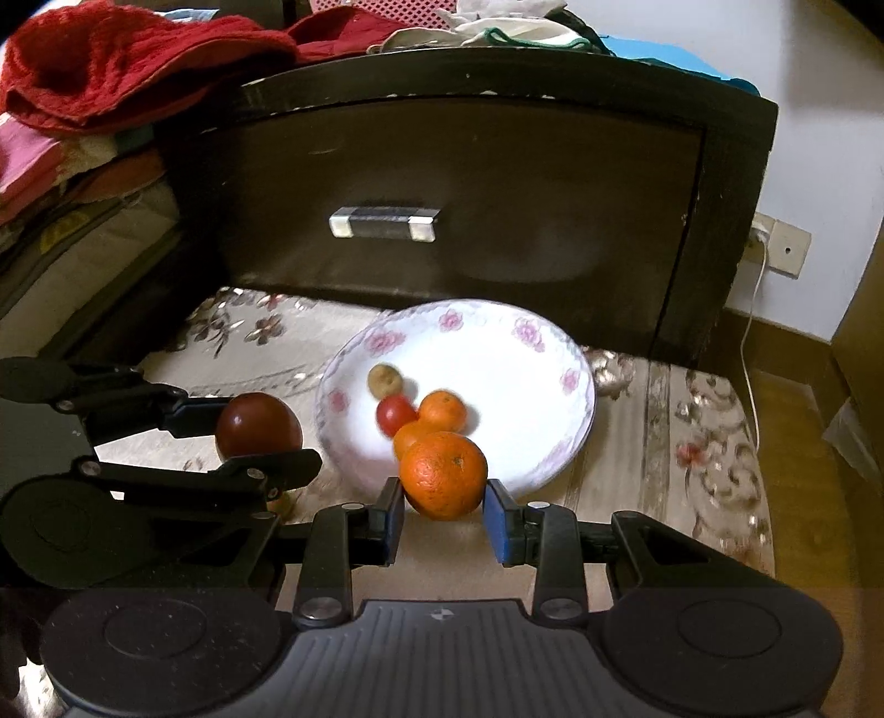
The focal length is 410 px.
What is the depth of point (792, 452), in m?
0.52
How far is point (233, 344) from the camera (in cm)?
36.1
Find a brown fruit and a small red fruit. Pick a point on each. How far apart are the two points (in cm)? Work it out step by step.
Brown fruit: at (383, 380), depth ≈ 27.4 cm
Small red fruit: at (394, 415), depth ≈ 25.0 cm
Difference in the image plane ≈ 2.4 cm
Depth difference = 27.4 − 25.0 = 2.4 cm
Straight-line distance = √(difference in the image plane² + depth difference²) = √(2.4² + 2.4²) = 3.4 cm
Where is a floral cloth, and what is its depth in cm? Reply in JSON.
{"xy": [690, 442], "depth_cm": 24.6}
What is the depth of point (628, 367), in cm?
29.3
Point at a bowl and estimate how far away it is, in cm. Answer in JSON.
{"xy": [530, 398], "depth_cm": 27.7}
